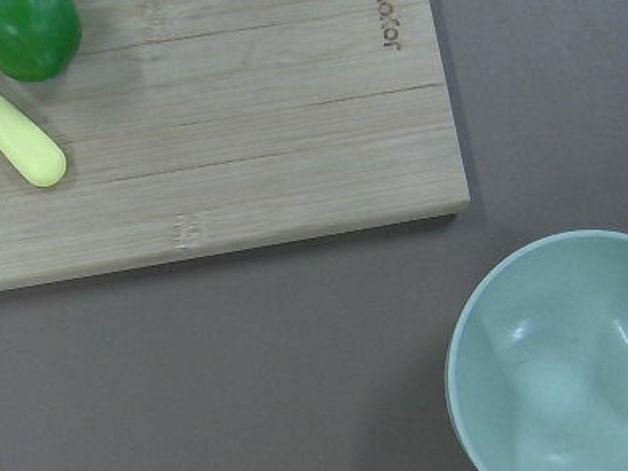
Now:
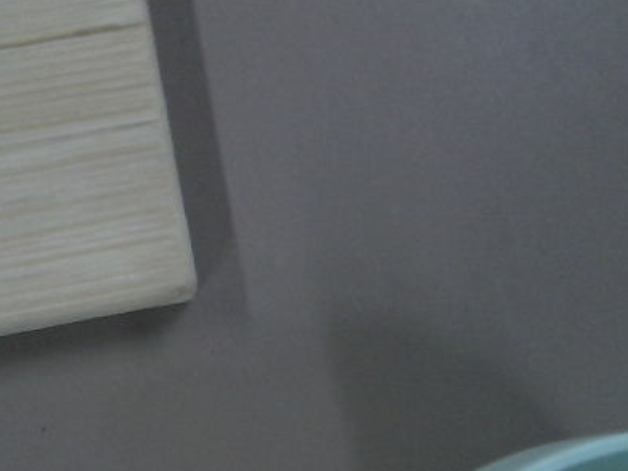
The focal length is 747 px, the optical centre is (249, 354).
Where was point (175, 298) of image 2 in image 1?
[460, 206]
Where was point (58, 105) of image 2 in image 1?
[407, 119]
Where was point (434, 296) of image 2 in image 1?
[576, 213]
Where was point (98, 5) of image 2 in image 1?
[425, 75]
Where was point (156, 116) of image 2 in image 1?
[451, 124]
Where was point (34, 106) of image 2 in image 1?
[397, 119]
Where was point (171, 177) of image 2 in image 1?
[458, 151]
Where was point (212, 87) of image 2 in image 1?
[467, 113]
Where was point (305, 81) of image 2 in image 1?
[511, 111]
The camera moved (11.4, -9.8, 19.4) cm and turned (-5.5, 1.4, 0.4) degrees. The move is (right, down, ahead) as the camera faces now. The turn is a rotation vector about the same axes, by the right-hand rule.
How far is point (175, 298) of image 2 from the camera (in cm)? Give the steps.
In image 1: (460, 206)
Lens distortion: small
Corrected for the turn = (460, 206) rotated by (5.5, -1.4, -0.4) degrees = (444, 130)
Disparity in x = 444 - 175 = 269 px
Pixels from centre = 444 - 249 = 195 px
Depth = (focal length * move right - pixels from centre * move ahead) / disparity = (747 * 11.4 - 195 * 19.4) / 269 = (8515.8 - 3783) / 269 = 4732.8 / 269 = 17.6 cm
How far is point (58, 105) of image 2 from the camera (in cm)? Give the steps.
In image 1: (407, 119)
Lens distortion: small
Corrected for the turn = (407, 119) rotated by (5.5, -1.4, -0.4) degrees = (391, 38)
Disparity in x = 391 - 58 = 333 px
Pixels from centre = 391 - 249 = 142 px
Depth = (focal length * move right - pixels from centre * move ahead) / disparity = (747 * 11.4 - 142 * 19.4) / 333 = (8515.8 - 2754.8) / 333 = 5761 / 333 = 17.3 cm
